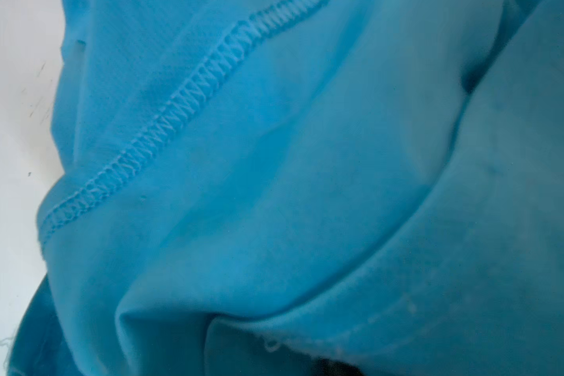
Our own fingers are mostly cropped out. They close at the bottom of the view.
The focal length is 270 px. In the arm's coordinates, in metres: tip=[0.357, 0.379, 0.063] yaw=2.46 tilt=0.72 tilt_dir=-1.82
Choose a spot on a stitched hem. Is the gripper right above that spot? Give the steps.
Stitched hem: pixel (273, 19)
Spot straight below the gripper: (275, 329)
Error right in the image ≈ 0.023 m
Error up in the image ≈ 0.091 m
Image right, in the arm's axes = (cos(yaw), sin(yaw)) = (cos(2.46), sin(2.46)) = (-0.777, 0.630)
Image up, in the arm's axes = (-sin(yaw), cos(yaw)) = (-0.630, -0.777)
Move = error right · image right + error up · image up = 0.023 · (-0.777, 0.630) + 0.091 · (-0.630, -0.777) = (-0.075, -0.056) m
New position = tip + move = (0.357, 0.379) + (-0.075, -0.056) = (0.282, 0.323) m
Distance to move = √((-0.075)² + (-0.056)²) = 0.094 m
Lined up (within 0.02 m)? 0.094 ≥ 0.02, so no
